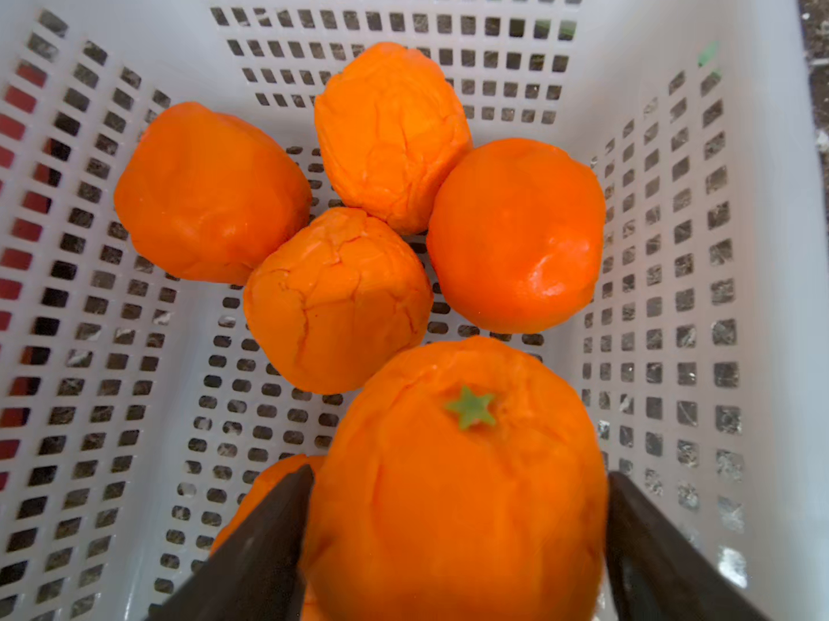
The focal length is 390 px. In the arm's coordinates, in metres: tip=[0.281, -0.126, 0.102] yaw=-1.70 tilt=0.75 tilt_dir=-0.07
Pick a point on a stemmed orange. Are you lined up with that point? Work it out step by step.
Stemmed orange: pixel (460, 456)
Where the gripper would land if it went straight down: (452, 492)
Gap right in the picture ≈ 0.004 m
Gap up in the picture ≈ 0.011 m
Picture right, in the arm's axes = (cos(yaw), sin(yaw)) = (cos(-1.70), sin(-1.70)) = (-0.129, -0.992)
Picture up, in the arm's axes = (-sin(yaw), cos(yaw)) = (0.992, -0.129)
Move = gap right * picture right + gap up * picture up = 0.004 * (-0.129, -0.992) + 0.011 * (0.992, -0.129) = (0.010, -0.005) m
New position = tip + move = (0.281, -0.126) + (0.010, -0.005) = (0.291, -0.131) m
Distance to move = sqrt(0.010^2 + (-0.005)^2) = 0.011 m
Lined up (within 0.02 m)? 0.011 < 0.02, so yes
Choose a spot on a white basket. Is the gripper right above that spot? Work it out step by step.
White basket: pixel (682, 20)
Where the gripper would land if it went straight down: (452, 492)
Gap right in the picture ≈ 0.083 m
Gap up in the picture ≈ 0.141 m
Picture right, in the arm's axes = (cos(yaw), sin(yaw)) = (cos(-1.70), sin(-1.70)) = (-0.129, -0.992)
Picture up, in the arm's axes = (-sin(yaw), cos(yaw)) = (0.992, -0.129)
Move = gap right * picture right + gap up * picture up = 0.083 * (-0.129, -0.992) + 0.141 * (0.992, -0.129) = (0.129, -0.101) m
New position = tip + move = (0.281, -0.126) + (0.129, -0.101) = (0.410, -0.227) m
Distance to move = sqrt(0.129^2 + (-0.101)^2) = 0.164 m
Lined up (within 0.02 m)? 0.164 >= 0.02, so no
